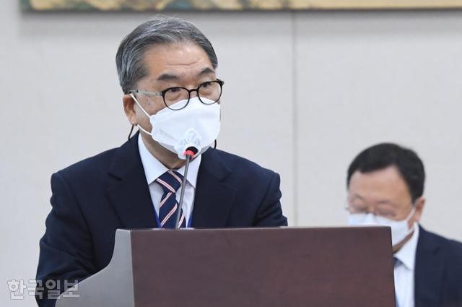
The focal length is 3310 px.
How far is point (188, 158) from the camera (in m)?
4.850
